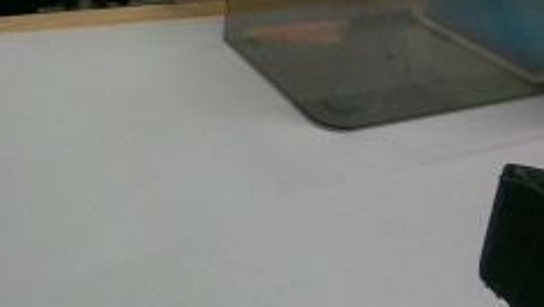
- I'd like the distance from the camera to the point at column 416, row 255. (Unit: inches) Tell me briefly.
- Depth: 9.3 inches.
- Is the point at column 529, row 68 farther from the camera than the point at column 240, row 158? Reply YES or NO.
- YES
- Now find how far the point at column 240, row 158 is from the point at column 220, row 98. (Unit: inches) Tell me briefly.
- 2.7 inches or so.
